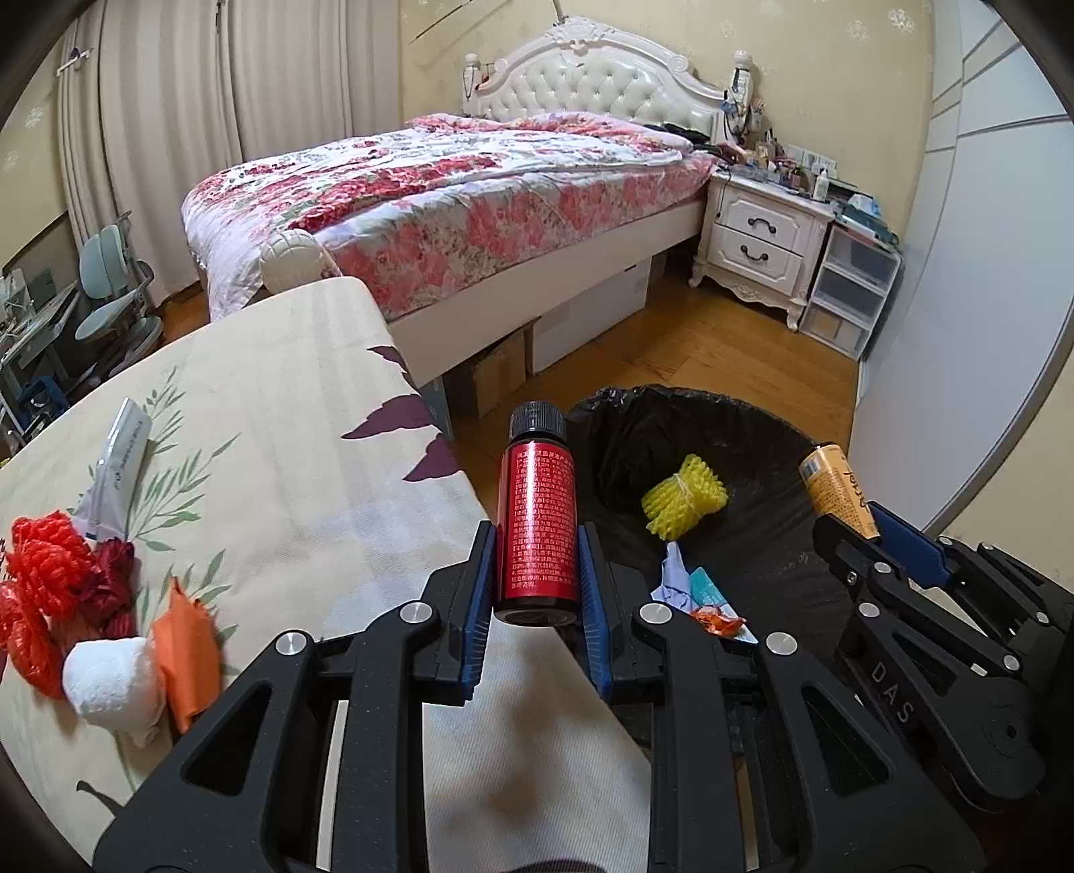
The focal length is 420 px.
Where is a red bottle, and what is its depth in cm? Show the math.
Pixel: (537, 524)
Edges: (497, 512), (576, 515)
Size in the image = √((576 - 497)² + (515 - 512)²) = 79 px
Actual size ≈ 2.2 cm
Depth = focal length × actual size / size in the image = 420 × 2.2 / 79 = 11.7 cm
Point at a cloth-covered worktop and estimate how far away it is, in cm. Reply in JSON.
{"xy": [289, 430], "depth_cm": 19.3}
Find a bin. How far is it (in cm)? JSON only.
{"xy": [705, 430], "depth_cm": 32.9}
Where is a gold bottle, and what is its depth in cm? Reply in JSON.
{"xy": [836, 489], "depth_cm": 13.9}
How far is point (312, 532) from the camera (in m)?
0.153
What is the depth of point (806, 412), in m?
1.151
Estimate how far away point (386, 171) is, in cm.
62.6
